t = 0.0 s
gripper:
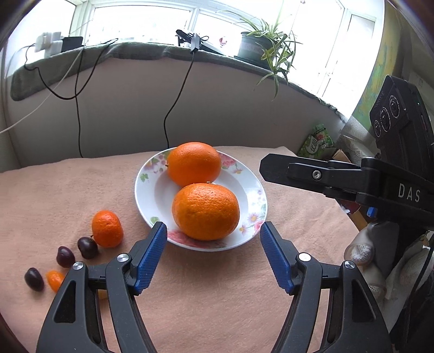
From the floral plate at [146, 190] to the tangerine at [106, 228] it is 3 inches.
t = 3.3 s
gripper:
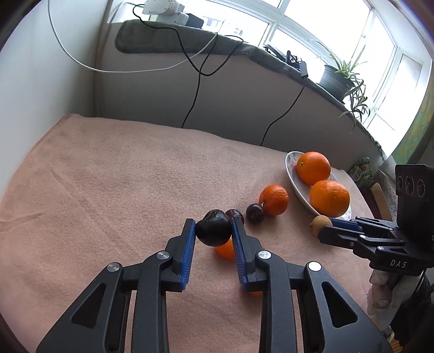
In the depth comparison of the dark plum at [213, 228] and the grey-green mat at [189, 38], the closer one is the dark plum.
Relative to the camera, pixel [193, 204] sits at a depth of 7 inches.
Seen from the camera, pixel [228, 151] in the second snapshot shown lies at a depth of 11 inches.
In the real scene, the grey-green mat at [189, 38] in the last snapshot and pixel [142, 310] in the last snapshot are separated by 17 inches, point to point.
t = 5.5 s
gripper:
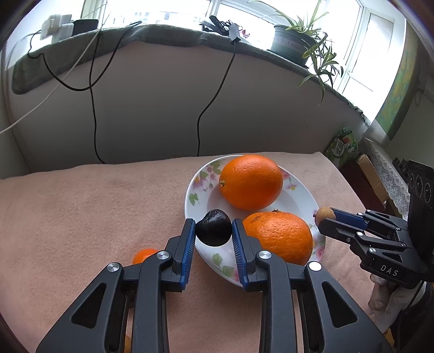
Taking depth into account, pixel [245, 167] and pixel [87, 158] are 14 inches apart.
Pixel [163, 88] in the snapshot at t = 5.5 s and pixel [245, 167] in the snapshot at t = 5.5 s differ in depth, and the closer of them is pixel [245, 167] in the snapshot at t = 5.5 s.
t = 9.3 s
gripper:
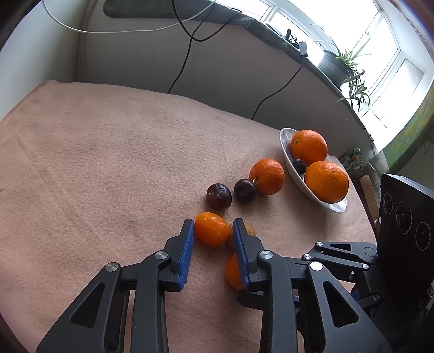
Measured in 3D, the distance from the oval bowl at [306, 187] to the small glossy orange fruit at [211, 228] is 6 inches.
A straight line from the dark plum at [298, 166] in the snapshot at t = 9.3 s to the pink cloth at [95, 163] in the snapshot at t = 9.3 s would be 10 inches long.
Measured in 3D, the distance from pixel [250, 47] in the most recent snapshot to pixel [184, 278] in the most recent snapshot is 17 inches.
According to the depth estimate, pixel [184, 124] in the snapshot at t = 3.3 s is 17 inches from the camera.
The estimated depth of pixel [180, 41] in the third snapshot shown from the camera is 9 inches.
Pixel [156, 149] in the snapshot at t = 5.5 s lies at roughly 15 inches from the camera.
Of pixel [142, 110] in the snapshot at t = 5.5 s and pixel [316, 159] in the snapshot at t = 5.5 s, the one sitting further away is pixel [316, 159] in the snapshot at t = 5.5 s.
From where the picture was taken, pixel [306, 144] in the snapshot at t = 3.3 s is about 21 inches away.
